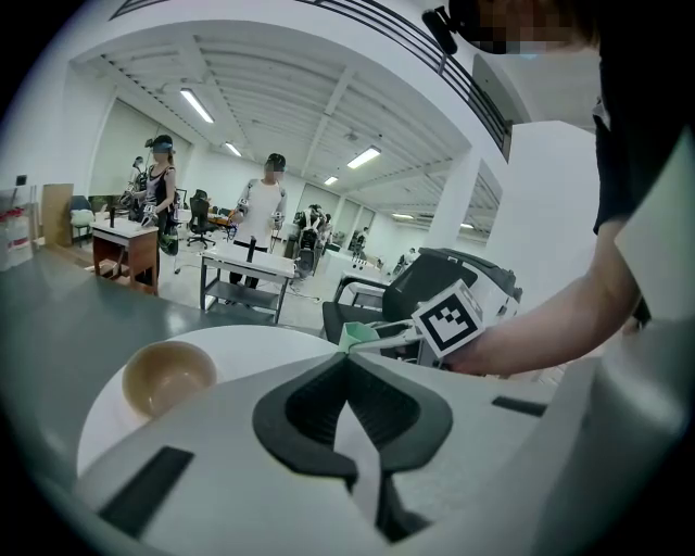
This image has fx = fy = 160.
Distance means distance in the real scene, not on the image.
(1) Tell me how far it is between the point at (417, 188) and the point at (299, 315). No need to be exact.
Solution: About 3.9 meters
(2) When you look at this picture and think about how far things are from the camera, which would you say is nearer, the point at (406, 141) or the point at (417, 188)?
Solution: The point at (406, 141)
(3) Estimate depth: the point at (319, 151). No need to be exact.
Solution: About 3.4 meters
(4) Order the point at (299, 315) and the point at (338, 262) by distance to the camera: which is closest?
Solution: The point at (299, 315)
(5) What's the length of the vector from the point at (406, 141) to the point at (338, 262)? No need to be exact.
Solution: About 2.8 meters
